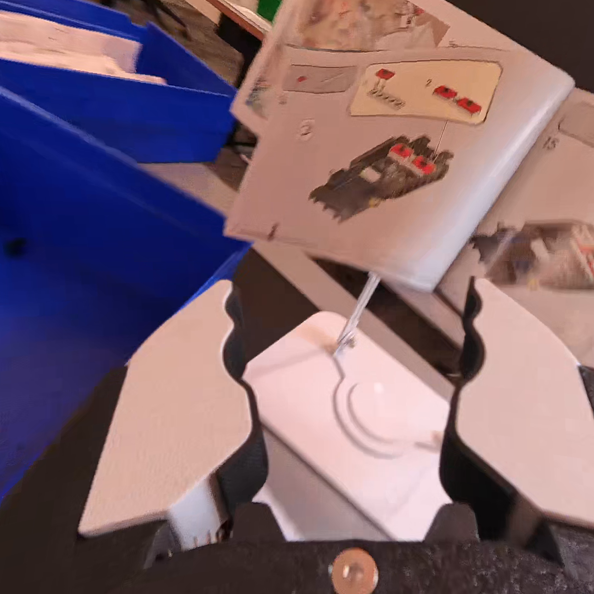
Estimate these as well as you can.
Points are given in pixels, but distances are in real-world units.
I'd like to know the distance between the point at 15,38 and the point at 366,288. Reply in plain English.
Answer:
Going straight from the point at 15,38 to the point at 366,288 covers 45.1 centimeters.
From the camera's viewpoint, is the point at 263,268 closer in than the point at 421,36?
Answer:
No.
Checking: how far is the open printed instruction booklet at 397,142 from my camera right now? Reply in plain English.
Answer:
From where the picture was taken, the open printed instruction booklet at 397,142 is about 20.4 centimeters away.
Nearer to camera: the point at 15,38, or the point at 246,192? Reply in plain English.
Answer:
Between the point at 15,38 and the point at 246,192, the one that comes first in depth is the point at 246,192.
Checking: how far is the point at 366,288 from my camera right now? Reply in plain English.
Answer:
Along the camera's viewing axis, the point at 366,288 is 30.5 centimeters out.
